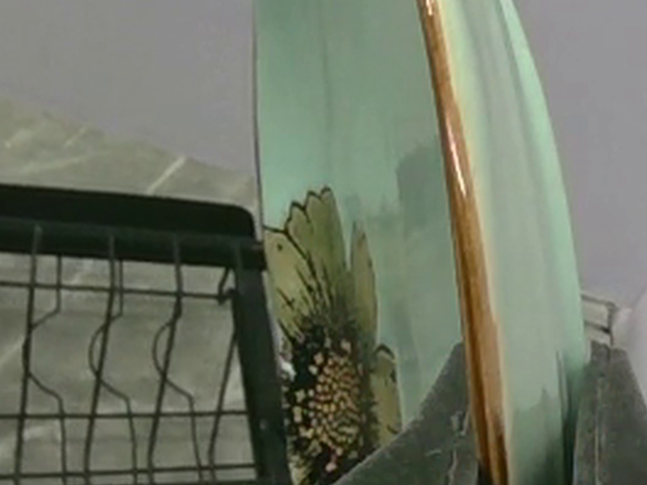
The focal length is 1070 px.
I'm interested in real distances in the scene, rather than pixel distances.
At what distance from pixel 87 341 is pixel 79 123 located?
194mm

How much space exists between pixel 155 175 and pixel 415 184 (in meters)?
0.618

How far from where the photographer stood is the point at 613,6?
0.691 m

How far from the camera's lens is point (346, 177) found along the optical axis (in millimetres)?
239

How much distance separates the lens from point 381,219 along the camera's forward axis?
0.745 feet

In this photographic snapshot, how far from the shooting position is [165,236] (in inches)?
27.85

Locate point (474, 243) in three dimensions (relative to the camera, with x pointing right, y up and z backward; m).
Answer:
(0.016, 0.000, -0.109)

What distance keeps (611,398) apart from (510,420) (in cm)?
1.6

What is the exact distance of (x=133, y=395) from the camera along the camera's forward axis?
681 millimetres

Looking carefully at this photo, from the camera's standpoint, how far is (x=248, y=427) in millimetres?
689

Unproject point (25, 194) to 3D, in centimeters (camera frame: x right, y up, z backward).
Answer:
(-16.7, 2.8, -67.9)

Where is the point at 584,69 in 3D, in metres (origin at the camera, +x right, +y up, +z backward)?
(0.182, 0.122, -0.729)

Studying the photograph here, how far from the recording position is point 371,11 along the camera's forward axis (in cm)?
20.6

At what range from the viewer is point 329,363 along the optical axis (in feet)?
0.850

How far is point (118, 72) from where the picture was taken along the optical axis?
0.789 meters
